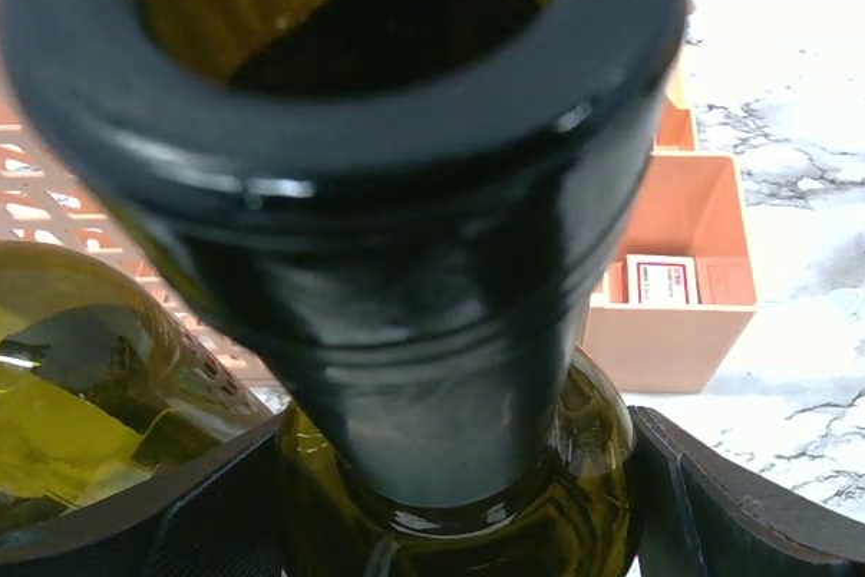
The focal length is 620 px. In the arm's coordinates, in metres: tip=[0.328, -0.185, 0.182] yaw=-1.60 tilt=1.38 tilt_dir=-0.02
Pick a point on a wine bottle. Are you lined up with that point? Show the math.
Wine bottle: pixel (56, 393)
Where the gripper would land, going straight down: (487, 554)
Error right in the picture ≈ -0.084 m
Error up in the picture ≈ -0.002 m
Picture right, in the arm's axes = (cos(yaw), sin(yaw)) = (cos(-1.60), sin(-1.60)) = (-0.029, -1.000)
Picture up, in the arm's axes = (-sin(yaw), cos(yaw)) = (1.000, -0.029)
Move = error right × picture right + error up × picture up = -0.084 × (-0.029, -1.000) + (-0.002) × (1.000, -0.029) = (0.000, 0.084) m
Goal = tip + move = (0.328, -0.185) + (0.000, 0.084) = (0.328, -0.101) m
Length of the move = √(0.000² + 0.084²) = 0.084 m
Lined up (within 0.02 m)? 0.084 ≥ 0.02, so no
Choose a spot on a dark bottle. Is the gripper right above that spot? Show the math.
Dark bottle: pixel (360, 155)
Where the gripper would land, going straight down: (487, 554)
Error right in the picture ≈ 0.001 m
Error up in the picture ≈ -0.026 m (measured in the arm's xy plane; from this camera angle, the point appears above the landing spot)
Picture right, in the arm's axes = (cos(yaw), sin(yaw)) = (cos(-1.60), sin(-1.60)) = (-0.029, -1.000)
Picture up, in the arm's axes = (-sin(yaw), cos(yaw)) = (1.000, -0.029)
Move = error right × picture right + error up × picture up = 0.001 × (-0.029, -1.000) + (-0.026) × (1.000, -0.029) = (-0.026, 0.000) m
Goal = tip + move = (0.328, -0.185) + (-0.026, 0.000) = (0.302, -0.185) m
Length of the move = √((-0.026)² + 0.000²) = 0.026 m
Lined up (within 0.02 m)? 0.026 ≥ 0.02, so no
